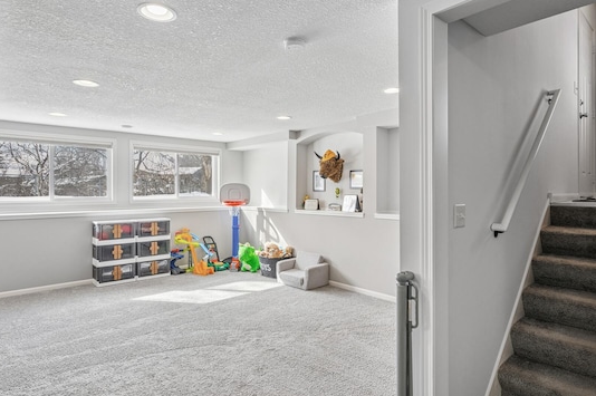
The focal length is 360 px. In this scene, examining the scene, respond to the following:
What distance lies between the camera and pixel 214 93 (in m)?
3.58

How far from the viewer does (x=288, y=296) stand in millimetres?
4686

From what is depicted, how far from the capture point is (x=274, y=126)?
216 inches

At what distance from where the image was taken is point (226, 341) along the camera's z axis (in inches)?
129

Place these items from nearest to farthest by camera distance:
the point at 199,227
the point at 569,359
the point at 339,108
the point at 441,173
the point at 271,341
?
1. the point at 441,173
2. the point at 569,359
3. the point at 271,341
4. the point at 339,108
5. the point at 199,227

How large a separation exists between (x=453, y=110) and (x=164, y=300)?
4025mm

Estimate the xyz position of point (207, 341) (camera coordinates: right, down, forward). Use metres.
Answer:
(-0.81, 1.29, 3.27)

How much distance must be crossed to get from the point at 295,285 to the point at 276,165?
8.04 ft

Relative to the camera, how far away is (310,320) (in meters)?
3.80

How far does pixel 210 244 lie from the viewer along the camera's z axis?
21.4 ft

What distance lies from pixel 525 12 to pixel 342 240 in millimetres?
3684

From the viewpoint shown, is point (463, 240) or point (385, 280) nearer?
point (463, 240)

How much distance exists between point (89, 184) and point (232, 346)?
3.97 metres

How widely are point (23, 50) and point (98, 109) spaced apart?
185 centimetres

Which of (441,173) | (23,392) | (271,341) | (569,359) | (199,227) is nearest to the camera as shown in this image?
(441,173)

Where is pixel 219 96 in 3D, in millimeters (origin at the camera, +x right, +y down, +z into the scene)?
(-801, -1039, 3705)

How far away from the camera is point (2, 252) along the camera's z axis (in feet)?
15.5

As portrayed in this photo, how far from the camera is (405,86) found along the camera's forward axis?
171cm

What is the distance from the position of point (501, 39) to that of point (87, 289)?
554cm

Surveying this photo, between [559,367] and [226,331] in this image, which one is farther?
[226,331]

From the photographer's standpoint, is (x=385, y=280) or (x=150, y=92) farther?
(x=385, y=280)

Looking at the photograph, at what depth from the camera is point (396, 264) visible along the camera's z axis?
4.39 m

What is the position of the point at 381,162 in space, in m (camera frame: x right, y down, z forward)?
(1.10, -0.47, 4.75)
